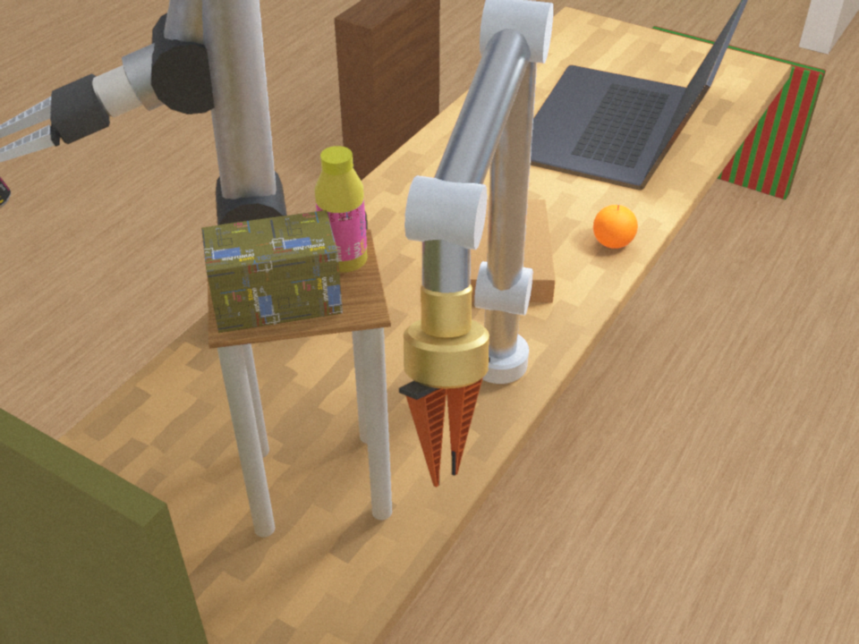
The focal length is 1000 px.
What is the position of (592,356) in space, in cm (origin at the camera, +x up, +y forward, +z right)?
(-8.8, 255.8, 41.9)

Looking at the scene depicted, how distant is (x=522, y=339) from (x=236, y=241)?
53.1 cm

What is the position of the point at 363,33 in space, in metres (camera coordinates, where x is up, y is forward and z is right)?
(0.769, 2.652, -0.175)

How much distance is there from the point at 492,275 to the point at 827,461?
1.416m

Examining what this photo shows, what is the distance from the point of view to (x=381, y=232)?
62.24 inches

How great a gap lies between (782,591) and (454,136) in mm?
1512

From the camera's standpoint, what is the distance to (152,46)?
1.167 m

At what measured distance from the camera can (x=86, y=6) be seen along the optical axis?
404.9 cm

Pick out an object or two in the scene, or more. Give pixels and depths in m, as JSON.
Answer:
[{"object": "box", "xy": [272, 270], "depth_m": 0.910}]

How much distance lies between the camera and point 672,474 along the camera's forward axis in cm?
227.5

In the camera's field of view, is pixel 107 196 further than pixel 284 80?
No

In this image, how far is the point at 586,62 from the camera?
78.23 inches

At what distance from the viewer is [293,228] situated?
93.9 cm

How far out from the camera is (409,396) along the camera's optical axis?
935mm

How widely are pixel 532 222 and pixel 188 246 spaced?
161.8 cm

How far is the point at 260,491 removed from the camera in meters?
1.101

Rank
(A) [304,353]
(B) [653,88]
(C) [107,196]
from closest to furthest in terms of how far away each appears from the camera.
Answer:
1. (A) [304,353]
2. (B) [653,88]
3. (C) [107,196]

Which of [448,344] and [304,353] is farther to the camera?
[304,353]
